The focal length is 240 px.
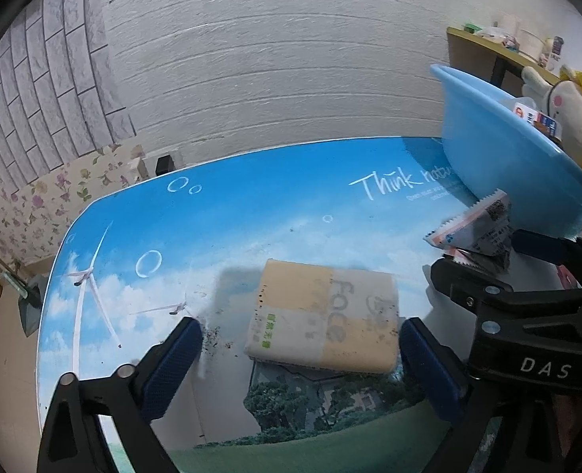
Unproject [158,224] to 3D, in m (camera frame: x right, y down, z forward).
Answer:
(-0.100, -0.010, 0.166)

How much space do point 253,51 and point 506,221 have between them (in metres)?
0.59

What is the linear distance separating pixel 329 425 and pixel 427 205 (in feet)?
0.55

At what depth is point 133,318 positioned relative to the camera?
0.387ft

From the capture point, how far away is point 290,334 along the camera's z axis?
0.297 ft

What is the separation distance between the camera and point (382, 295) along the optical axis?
99mm

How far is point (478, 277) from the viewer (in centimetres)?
8.7

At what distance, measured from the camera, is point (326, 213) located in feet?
0.54

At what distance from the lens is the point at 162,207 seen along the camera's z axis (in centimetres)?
17.8

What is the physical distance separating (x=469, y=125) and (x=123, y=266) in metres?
0.28

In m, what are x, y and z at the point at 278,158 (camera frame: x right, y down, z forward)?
(-0.011, -0.070, 0.211)

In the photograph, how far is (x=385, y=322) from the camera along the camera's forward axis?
91mm

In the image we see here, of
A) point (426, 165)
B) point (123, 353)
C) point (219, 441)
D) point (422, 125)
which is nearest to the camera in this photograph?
point (219, 441)

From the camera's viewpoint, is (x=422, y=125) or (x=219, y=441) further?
(x=422, y=125)

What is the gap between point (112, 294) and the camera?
0.421 feet

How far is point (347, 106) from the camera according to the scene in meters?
0.61

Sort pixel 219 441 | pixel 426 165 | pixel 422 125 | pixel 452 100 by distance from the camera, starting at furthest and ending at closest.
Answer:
pixel 422 125, pixel 426 165, pixel 452 100, pixel 219 441

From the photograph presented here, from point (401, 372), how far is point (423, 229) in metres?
0.10

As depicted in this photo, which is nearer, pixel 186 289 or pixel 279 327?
pixel 279 327

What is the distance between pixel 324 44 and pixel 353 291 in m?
0.61

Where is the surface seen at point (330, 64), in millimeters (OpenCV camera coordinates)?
(96, -440, 501)

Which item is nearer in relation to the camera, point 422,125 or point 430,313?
point 430,313

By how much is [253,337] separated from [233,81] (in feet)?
1.95
